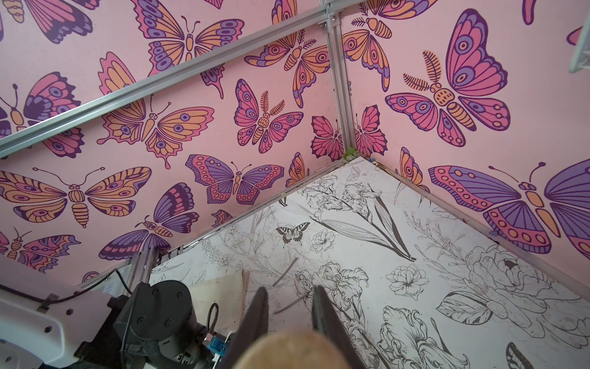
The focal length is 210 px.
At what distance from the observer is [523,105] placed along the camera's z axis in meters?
0.29

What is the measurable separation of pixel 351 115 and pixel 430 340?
1.850 ft

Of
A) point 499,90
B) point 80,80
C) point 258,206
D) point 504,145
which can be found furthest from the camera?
point 258,206

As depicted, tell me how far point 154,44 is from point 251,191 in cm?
43.4

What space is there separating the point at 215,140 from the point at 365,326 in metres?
0.53

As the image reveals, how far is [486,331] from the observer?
0.947ft

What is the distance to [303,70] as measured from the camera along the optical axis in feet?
1.94

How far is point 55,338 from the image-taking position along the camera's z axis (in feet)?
0.68

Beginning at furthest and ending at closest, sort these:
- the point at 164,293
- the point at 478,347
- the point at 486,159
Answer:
1. the point at 486,159
2. the point at 478,347
3. the point at 164,293

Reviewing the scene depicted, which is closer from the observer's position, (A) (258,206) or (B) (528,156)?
(B) (528,156)

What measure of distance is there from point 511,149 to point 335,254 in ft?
1.10

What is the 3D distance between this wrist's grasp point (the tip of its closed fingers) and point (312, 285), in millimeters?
350

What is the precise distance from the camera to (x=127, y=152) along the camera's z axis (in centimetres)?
52.6

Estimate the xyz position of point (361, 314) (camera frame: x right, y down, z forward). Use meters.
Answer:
(0.121, 0.209, 0.350)

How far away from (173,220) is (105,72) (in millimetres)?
390

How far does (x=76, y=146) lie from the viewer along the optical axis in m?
0.49

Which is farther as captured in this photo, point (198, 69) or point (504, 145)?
point (198, 69)

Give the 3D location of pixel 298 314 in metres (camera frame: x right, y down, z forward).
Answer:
(0.016, 0.227, 0.380)

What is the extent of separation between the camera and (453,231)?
405 mm

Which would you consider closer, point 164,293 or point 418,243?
point 164,293

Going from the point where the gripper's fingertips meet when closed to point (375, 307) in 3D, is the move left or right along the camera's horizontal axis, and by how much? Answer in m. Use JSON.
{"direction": "right", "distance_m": 0.145}

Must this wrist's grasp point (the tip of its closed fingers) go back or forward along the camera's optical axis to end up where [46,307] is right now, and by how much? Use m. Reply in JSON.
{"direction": "forward", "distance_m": 0.112}

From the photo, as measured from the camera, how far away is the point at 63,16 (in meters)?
0.40

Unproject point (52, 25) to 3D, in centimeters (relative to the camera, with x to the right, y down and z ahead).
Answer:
(-45.8, -28.0, 39.8)

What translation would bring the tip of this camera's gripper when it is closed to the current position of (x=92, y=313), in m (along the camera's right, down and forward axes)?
(-0.225, 0.089, 0.139)

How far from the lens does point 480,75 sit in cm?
31.7

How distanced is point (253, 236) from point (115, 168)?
0.39 meters
